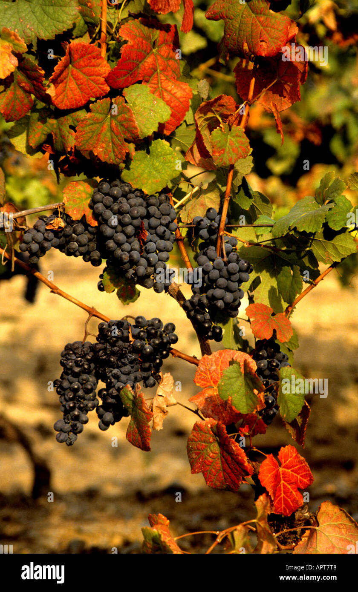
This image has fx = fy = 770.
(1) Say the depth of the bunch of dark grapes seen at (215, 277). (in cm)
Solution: 92 centimeters
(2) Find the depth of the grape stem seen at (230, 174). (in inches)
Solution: 37 inches
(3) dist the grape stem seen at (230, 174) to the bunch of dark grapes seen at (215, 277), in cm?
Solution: 13 centimeters
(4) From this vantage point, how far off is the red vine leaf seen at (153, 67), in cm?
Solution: 94 centimeters
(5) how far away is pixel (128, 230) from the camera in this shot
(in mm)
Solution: 913 millimeters
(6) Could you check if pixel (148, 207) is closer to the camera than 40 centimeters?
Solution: no
